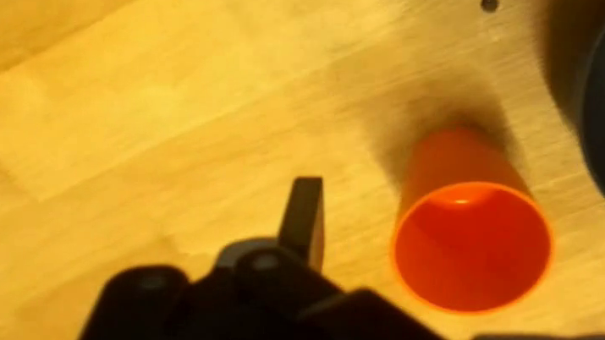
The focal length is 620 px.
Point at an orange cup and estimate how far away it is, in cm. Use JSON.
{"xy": [470, 251], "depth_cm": 34.0}
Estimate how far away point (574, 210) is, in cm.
37.7
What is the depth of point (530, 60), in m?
0.34
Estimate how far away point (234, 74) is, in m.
0.35
